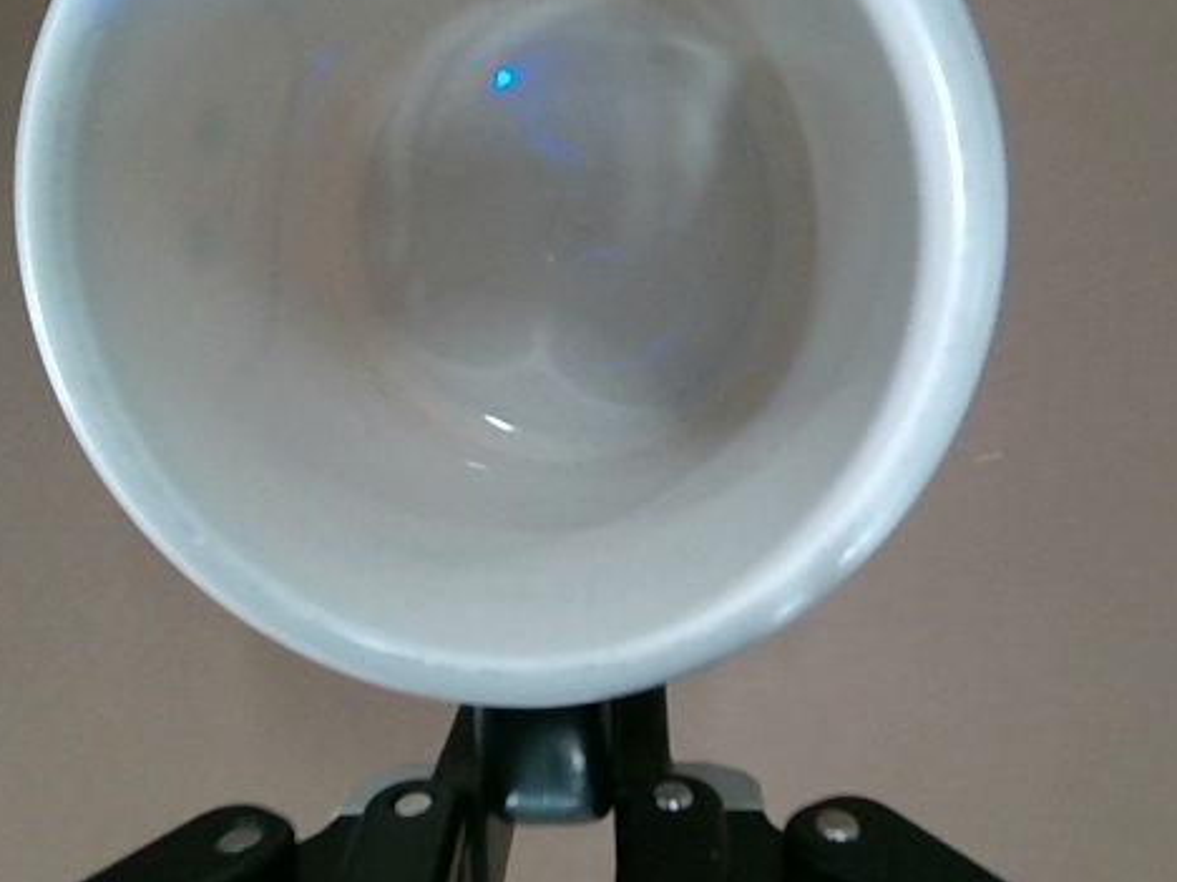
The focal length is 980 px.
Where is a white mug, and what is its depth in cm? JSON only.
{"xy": [511, 172], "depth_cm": 17.5}
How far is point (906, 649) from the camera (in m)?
0.198
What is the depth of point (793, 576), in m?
0.099
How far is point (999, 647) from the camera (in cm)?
19.9
